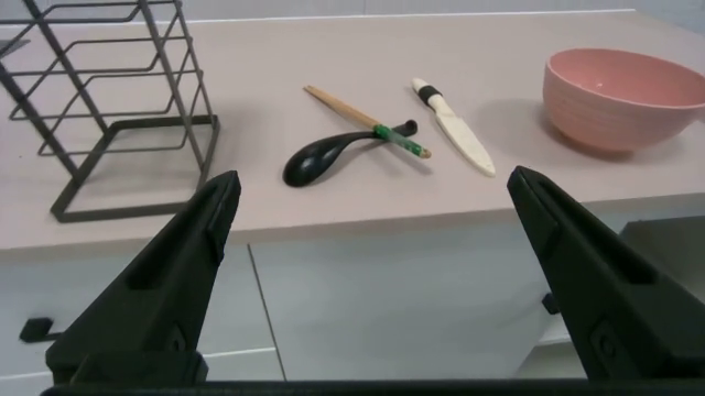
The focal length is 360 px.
I'd like to know how much farther point (101, 246) is than point (540, 219) from where the camera is.
~18.0 centimetres
Is point (537, 166) out past 30 centimetres from the camera?
yes
How much more distant from the viewpoint is point (490, 321) than point (115, 224)?
~18.4 centimetres
From the camera's point of view, which is nearer: point (521, 110) or point (257, 156)?
point (257, 156)
Point (115, 224) and point (257, 156): distance?
~14.0 centimetres
What is the distance between point (490, 321) and point (521, 110), measured point to point?
~28.0 centimetres
